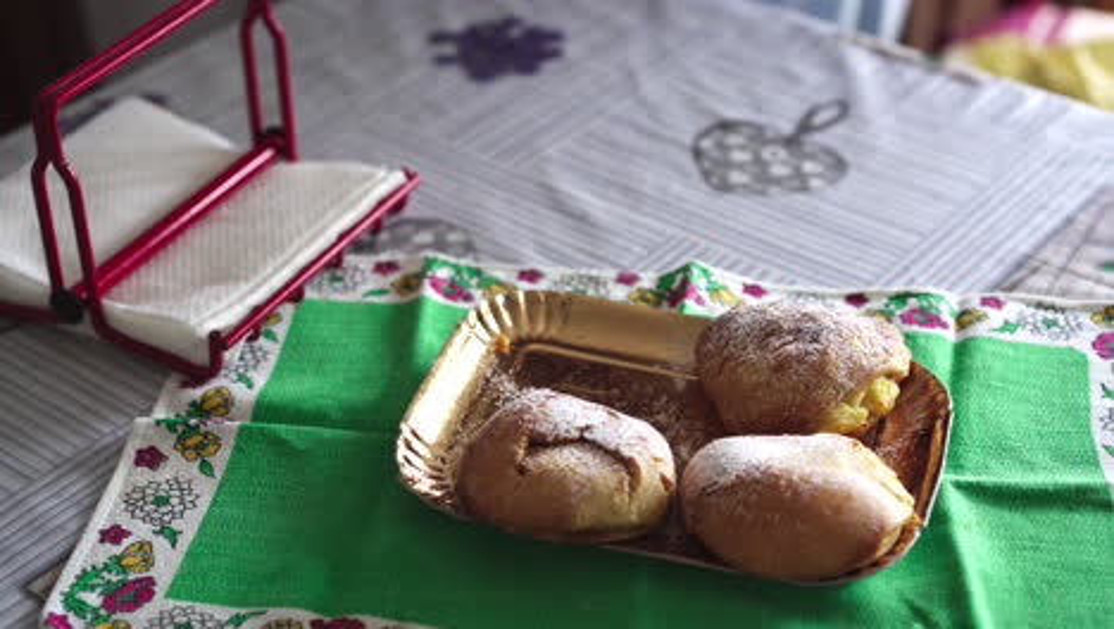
straight-line distance the gold paper tray at x=629, y=387 to the sfogliatella pastry at x=793, y=503 - 5.6 in
the sfogliatella pastry at x=793, y=503 camera depth - 30.1 in
range to the gold paper tray at x=629, y=387 - 34.8 in
